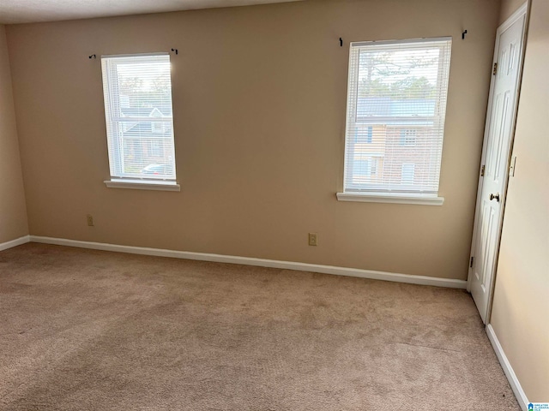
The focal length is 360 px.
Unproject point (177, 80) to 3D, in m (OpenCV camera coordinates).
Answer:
(-0.98, -1.26, 3.62)

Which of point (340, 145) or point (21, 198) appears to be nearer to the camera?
point (340, 145)

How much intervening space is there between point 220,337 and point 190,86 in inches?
95.5

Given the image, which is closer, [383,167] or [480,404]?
[480,404]

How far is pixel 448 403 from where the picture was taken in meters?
1.89

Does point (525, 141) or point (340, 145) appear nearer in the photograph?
point (525, 141)

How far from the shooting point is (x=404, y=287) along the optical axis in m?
3.27

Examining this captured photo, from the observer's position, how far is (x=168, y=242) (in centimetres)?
406

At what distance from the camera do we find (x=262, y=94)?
135 inches

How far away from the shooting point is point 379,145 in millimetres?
3205

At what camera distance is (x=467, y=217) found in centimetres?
312

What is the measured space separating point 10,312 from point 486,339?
11.6 ft

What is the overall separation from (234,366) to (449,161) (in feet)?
7.72

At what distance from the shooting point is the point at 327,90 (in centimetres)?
323

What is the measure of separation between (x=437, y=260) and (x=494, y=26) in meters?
1.95

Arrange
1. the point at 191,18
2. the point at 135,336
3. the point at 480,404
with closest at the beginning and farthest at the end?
the point at 480,404
the point at 135,336
the point at 191,18

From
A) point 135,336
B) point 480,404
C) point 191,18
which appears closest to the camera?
point 480,404

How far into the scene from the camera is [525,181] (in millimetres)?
2029

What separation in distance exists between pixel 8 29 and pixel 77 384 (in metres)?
4.06

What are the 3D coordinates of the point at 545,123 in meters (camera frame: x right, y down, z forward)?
(1.37, -0.41, 1.82)

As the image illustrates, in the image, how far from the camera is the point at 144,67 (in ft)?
12.2

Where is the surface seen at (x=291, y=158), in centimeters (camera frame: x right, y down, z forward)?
(16, -45, 346)

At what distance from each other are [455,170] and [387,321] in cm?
140
